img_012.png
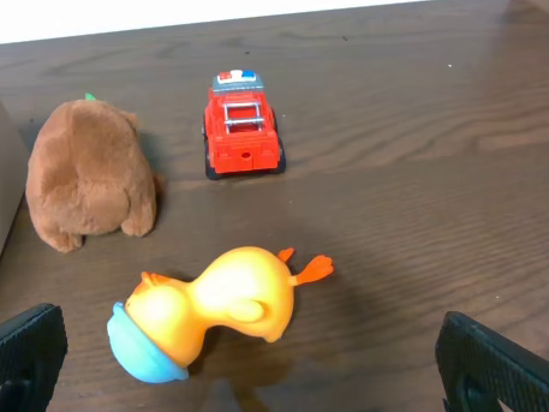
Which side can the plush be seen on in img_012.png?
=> left
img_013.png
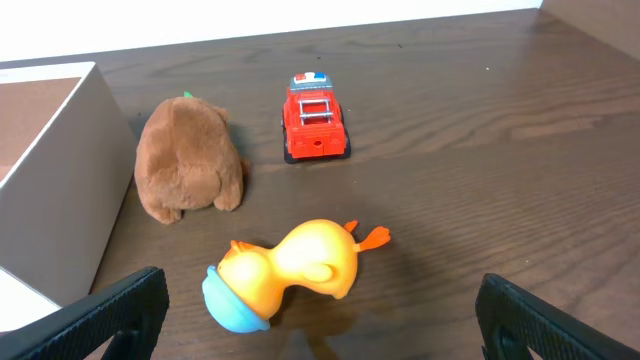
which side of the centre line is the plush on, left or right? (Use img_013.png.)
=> left
